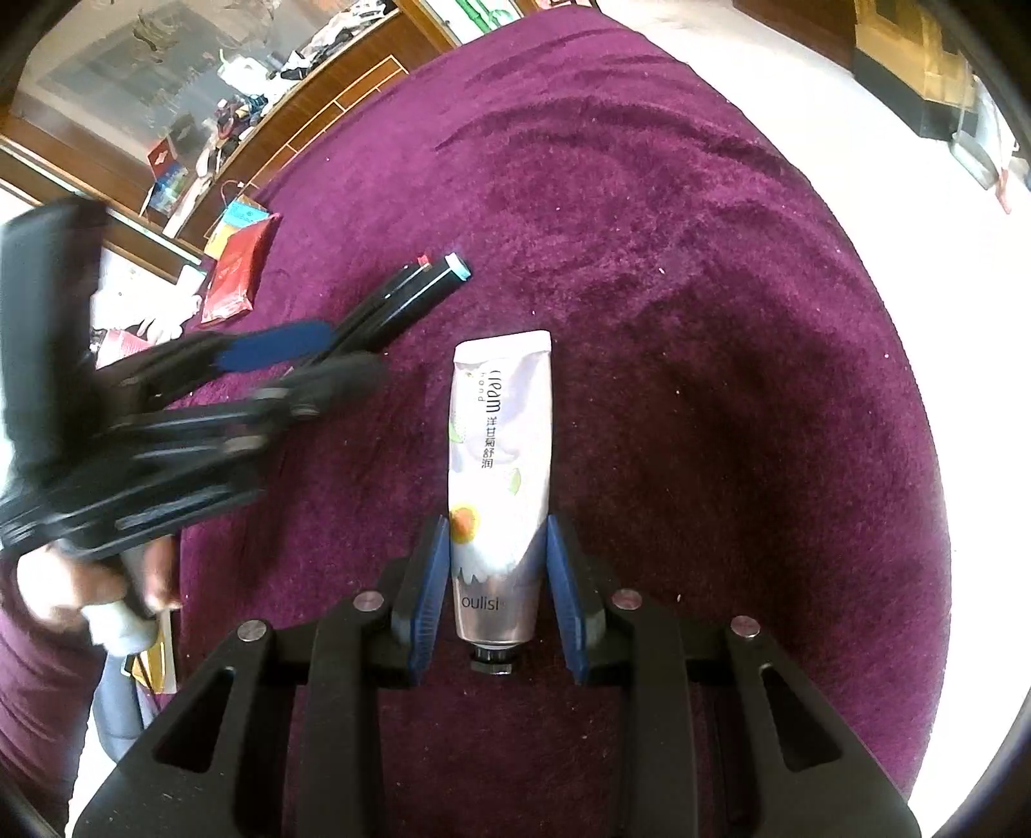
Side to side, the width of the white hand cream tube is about 3.0 centimetres.
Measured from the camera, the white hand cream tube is 12.1 centimetres away.
